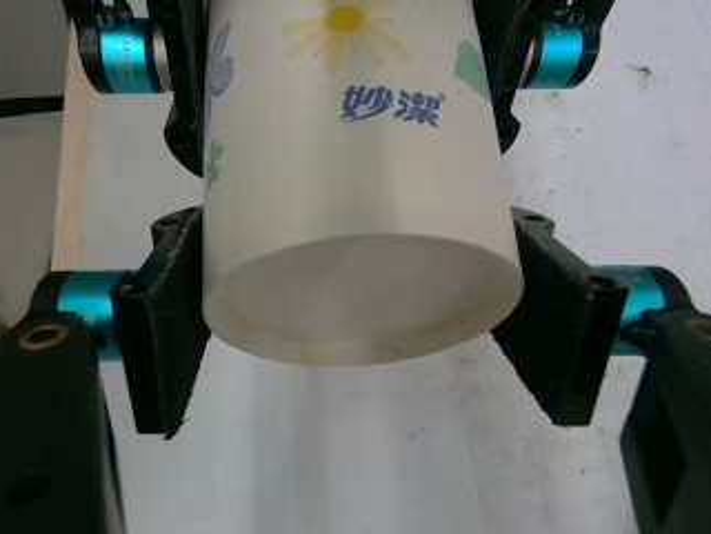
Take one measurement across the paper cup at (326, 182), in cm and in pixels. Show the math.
True size ~ 4.8 cm
Opposite edges: (205, 182), (505, 182)
Size in the image = 505 - 205 = 300 px
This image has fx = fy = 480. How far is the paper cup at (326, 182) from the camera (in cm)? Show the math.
Depth = focal length * true size / size in the image = 480 * 4.8 / 300 = 7.7 cm
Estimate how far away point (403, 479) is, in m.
0.169
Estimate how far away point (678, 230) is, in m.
0.206
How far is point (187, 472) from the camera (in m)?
0.166
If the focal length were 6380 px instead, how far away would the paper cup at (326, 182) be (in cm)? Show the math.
Depth = focal length * true size / size in the image = 6380 * 4.8 / 300 = 102.1 cm
